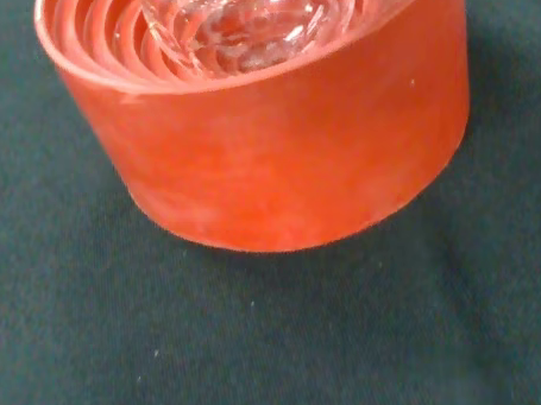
Could you check if the surface at [139, 57] is closer to the camera than 4 in? Answer yes or no.
=> No
the camera and the surface at [304, 341] less than 10 in apart? Answer yes or no.
=> Yes
Calculate the distance from the surface at [384, 63] to the surface at [318, 373].
=> 2.4 in
The surface at [1, 278] or the surface at [318, 373]: which one is farther away from the camera?
=> The surface at [1, 278]
How far does the camera sit from the surface at [384, 63]?
=> 5.3 in
Find the depth of the surface at [458, 12].
=> 5.9 in
Find the real distance, not the image one, between the surface at [1, 278] and the surface at [139, 57].
=> 2.5 in
How distant is the surface at [458, 12] from the surface at [89, 303]?
=> 4.1 in
